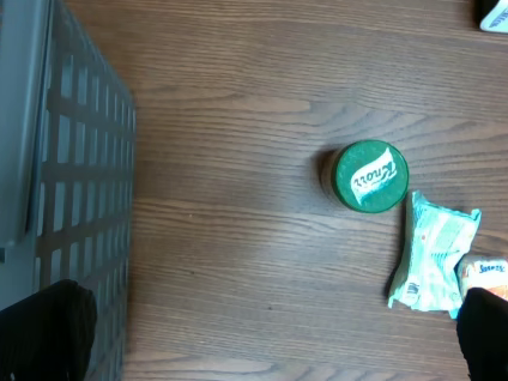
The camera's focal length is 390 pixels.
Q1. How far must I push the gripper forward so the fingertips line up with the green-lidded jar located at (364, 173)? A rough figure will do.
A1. In the gripper's forward direction, the gap from the tips to the green-lidded jar located at (364, 173) measures 23cm.

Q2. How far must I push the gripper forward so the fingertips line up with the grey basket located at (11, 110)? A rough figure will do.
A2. In the gripper's forward direction, the gap from the tips to the grey basket located at (11, 110) measures 7cm.

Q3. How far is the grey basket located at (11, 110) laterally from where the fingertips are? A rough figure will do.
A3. The side offset from the fingertips to the grey basket located at (11, 110) works out to 10cm to the left.

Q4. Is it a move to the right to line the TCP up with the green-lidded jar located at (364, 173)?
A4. Yes

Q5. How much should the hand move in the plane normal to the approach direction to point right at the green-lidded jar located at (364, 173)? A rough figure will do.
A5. The in-plane displacement from the gripper axis to the green-lidded jar located at (364, 173) amounts to 8cm to the right and 8cm down.

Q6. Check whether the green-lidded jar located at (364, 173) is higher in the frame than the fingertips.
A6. Yes.

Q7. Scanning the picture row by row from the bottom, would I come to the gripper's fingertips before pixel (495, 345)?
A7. No.

